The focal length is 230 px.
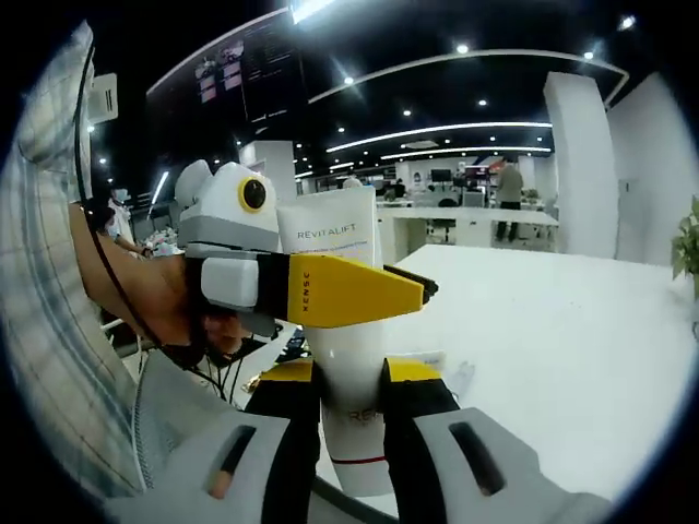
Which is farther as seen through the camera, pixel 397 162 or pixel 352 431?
pixel 397 162

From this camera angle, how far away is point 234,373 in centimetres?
37.7

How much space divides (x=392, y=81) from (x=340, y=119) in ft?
5.774

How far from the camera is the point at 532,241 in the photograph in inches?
127.37

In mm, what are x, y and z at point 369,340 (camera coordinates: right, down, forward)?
(7, 33, 90)

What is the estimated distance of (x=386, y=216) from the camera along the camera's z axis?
2.881m

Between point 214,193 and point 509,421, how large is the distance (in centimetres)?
42.1

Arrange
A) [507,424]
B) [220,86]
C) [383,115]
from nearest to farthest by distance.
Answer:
1. [507,424]
2. [220,86]
3. [383,115]

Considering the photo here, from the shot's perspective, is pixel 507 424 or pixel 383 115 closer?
pixel 507 424

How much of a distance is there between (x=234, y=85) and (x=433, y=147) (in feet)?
20.598

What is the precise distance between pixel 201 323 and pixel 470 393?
36.8 cm

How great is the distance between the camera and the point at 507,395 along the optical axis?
250mm

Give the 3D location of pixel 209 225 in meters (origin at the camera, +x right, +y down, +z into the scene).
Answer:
(-0.093, -0.021, 0.128)

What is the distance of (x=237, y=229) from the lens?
0.477ft

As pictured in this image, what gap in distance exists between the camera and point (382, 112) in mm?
4119

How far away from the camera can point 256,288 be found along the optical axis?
0.320ft

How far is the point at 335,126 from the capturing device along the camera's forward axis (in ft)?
15.537
